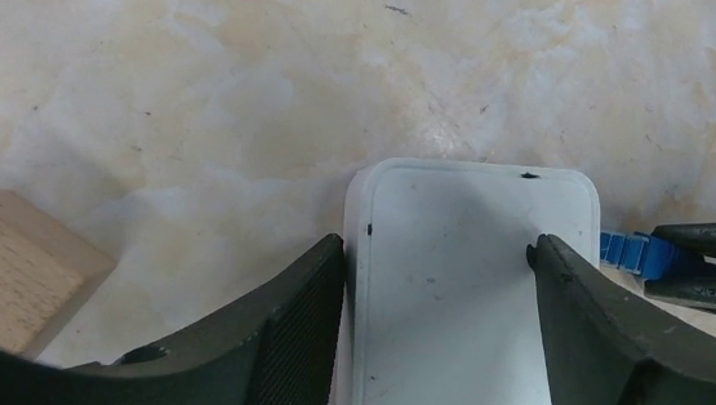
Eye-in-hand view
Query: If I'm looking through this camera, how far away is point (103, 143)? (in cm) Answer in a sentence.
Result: The range from the camera to point (103, 143) is 14.9 cm.
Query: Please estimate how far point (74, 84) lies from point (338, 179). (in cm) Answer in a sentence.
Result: Going straight from point (74, 84) to point (338, 179) covers 6.9 cm.
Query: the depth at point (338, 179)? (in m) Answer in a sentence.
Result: The distance from the camera to point (338, 179) is 0.159 m.
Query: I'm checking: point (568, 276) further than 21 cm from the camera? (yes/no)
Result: No.
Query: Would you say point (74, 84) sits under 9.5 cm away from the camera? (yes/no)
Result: No.
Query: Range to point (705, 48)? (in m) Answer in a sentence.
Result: The z-distance from the camera to point (705, 48) is 0.184 m.
